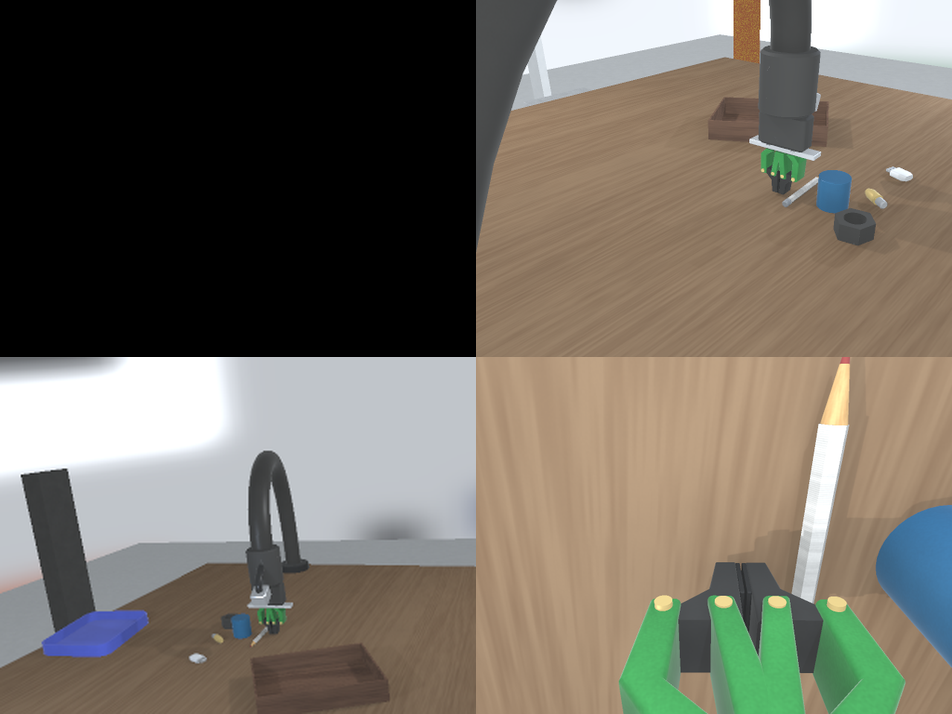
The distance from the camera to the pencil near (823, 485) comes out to nine centimetres.
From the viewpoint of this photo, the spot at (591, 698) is thirteen centimetres away.
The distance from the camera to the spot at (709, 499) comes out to ten centimetres.
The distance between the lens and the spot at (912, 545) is nine centimetres.
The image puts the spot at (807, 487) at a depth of ten centimetres.
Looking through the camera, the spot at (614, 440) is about nine centimetres away.
